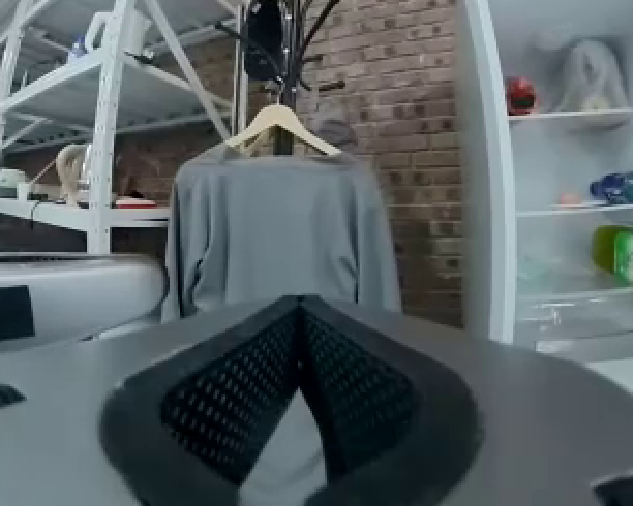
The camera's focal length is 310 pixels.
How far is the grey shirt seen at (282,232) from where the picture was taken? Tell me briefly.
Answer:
Around 64.8 centimetres.
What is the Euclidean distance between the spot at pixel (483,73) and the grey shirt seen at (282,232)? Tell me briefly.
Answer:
Roughly 48.3 centimetres.
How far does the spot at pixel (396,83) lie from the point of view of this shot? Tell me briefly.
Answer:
Somewhere near 97.3 centimetres.
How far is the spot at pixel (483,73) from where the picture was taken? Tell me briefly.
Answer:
It's about 43.0 centimetres away.
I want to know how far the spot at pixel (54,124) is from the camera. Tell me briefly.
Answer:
I'd estimate 128.0 centimetres.
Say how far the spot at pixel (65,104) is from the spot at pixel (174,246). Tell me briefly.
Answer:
roughly 92.4 centimetres
